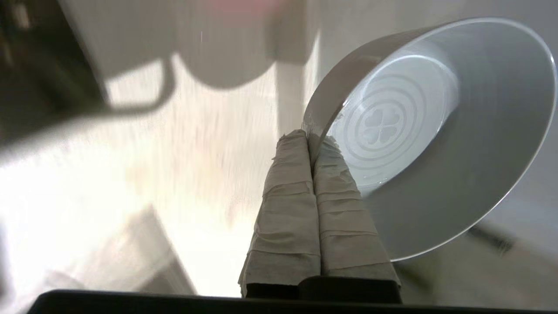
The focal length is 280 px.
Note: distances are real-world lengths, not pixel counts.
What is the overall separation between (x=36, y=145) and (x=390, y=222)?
0.245m

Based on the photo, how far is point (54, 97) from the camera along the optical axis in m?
0.184

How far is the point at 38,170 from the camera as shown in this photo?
18.7cm

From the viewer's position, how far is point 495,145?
0.574 ft

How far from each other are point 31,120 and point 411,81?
24.0 cm

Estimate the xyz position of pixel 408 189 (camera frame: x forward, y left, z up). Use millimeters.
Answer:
(206, -94, -23)

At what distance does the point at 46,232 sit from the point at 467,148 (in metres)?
0.300

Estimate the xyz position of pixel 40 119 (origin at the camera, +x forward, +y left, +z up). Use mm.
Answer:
(183, 156, 25)

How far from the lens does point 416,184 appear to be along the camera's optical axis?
0.204 m

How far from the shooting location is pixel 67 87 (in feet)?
0.614

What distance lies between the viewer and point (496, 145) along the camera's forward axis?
174 millimetres

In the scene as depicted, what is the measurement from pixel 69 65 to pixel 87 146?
0.181ft

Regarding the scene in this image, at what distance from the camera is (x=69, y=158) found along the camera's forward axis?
196 millimetres

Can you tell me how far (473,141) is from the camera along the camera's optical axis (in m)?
0.184

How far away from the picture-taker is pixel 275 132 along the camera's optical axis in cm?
33.6

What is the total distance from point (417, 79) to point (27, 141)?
0.249 m

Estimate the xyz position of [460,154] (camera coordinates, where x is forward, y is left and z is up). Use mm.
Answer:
(191, -123, 2)

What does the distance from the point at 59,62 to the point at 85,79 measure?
1.6cm
